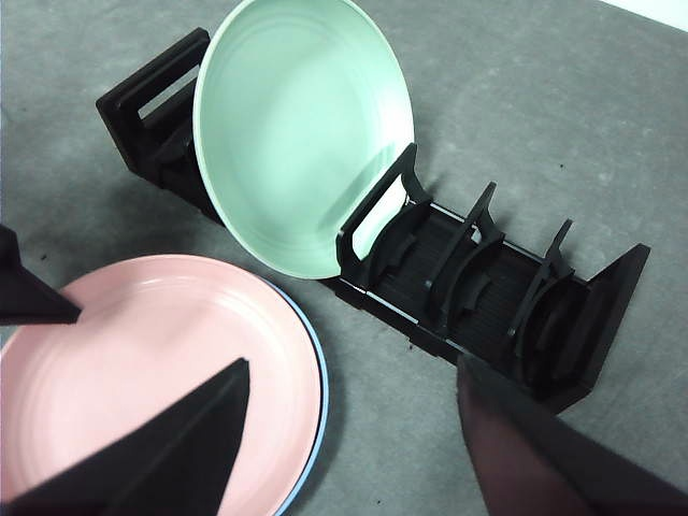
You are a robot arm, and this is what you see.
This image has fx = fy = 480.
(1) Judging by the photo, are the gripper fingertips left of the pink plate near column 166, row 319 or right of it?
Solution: Right
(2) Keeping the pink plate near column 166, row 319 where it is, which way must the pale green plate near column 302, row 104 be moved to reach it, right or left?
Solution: Left
